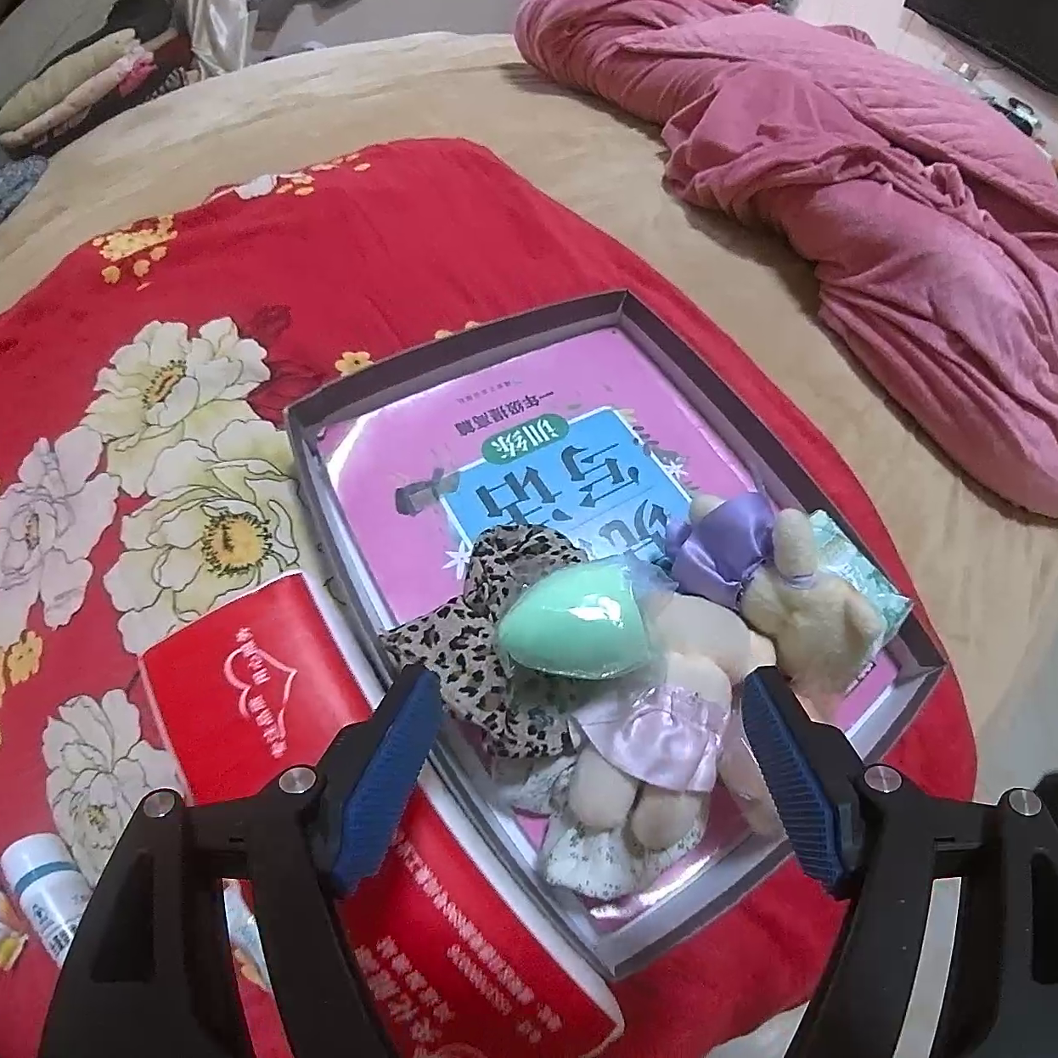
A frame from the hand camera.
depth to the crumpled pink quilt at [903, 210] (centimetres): 32
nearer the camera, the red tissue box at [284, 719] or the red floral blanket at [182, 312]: red tissue box
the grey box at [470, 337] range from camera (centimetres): 28
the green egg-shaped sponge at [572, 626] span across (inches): 2
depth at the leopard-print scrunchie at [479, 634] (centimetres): 19
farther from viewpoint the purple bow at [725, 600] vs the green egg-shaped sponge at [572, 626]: purple bow
